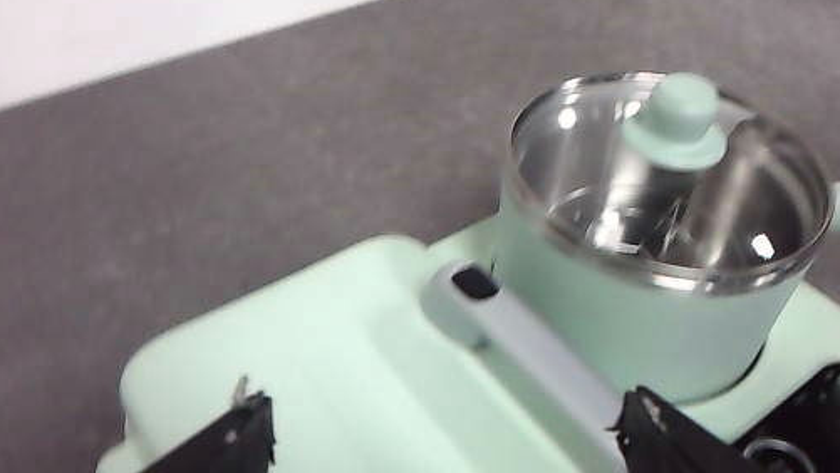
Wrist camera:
Prompt: Give the true size of the lid seen at (x=696, y=210) along its longest axis. I need it in inches.
Response: 6.1 in

Prompt: Could you estimate how far the lid seen at (x=696, y=210) is from the camera in inches?
Response: 17.3 in

